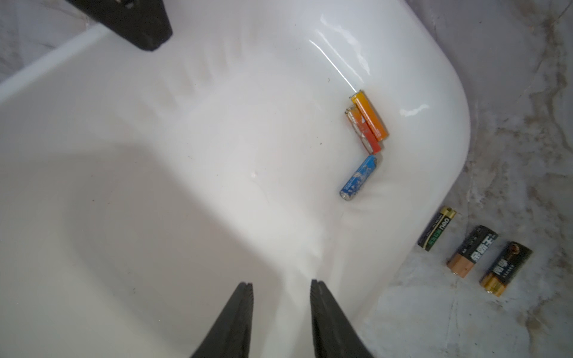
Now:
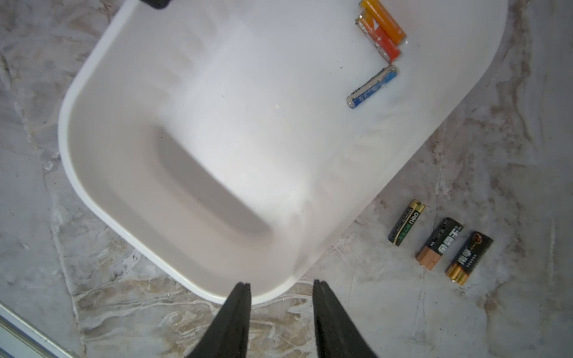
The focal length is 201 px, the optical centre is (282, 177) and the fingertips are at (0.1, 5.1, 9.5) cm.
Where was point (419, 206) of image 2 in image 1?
[449, 213]
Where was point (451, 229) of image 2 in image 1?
[485, 237]
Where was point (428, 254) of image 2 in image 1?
[460, 261]
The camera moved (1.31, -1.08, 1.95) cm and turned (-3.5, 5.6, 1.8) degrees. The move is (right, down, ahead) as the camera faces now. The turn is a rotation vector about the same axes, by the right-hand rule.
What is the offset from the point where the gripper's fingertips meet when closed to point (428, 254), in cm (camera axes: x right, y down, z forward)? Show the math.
In image 1: (460, 261)
Lens distortion: small
With the camera's turn undone = (460, 261) rotated by (3.5, -5.6, -1.8) degrees = (426, 237)
Disparity in y = 237 - 254 = -17 px
Pixels from centre = 237 - 177 = 60 px
Depth = (focal length * move down - pixels from centre * move ahead) / disparity = (201 * (-1.08) - 60 * 1.95) / (-17) = (-217.08 - 117) / (-17) = -334.08 / (-17) = 19.7 cm
Right of the camera: about 14.3 cm
Down from the camera: about 6.9 cm
Offset = (right, down, depth) - fingertips = (14.3, 6.9, 19.7) - (0.1, 5.1, 9.5) = (14.2, 1.8, 10.2) cm
Between the fingers? no
